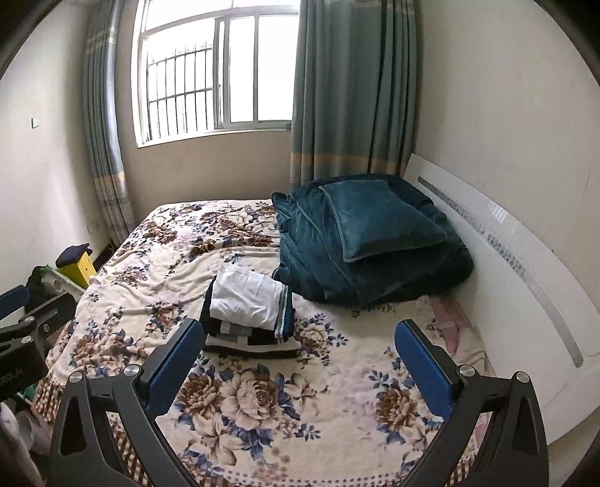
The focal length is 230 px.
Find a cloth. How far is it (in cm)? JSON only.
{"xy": [213, 327], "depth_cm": 64.6}
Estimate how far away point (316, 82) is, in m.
1.188
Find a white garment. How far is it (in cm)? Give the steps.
Pixel: (246, 298)
Endpoints: (212, 288), (280, 306)
Span in the image = √((280 - 212)² + (306 - 288)²) = 70 px
Real span ≈ 22.3 cm
Distance from the camera = focal length × real span / span in the image = 230 × 22.3 / 70 = 73.3 cm
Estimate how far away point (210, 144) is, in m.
1.582
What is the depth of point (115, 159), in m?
1.428
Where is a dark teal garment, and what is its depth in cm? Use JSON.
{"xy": [313, 268], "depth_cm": 88.6}
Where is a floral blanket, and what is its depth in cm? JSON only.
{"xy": [340, 415], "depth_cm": 52.1}
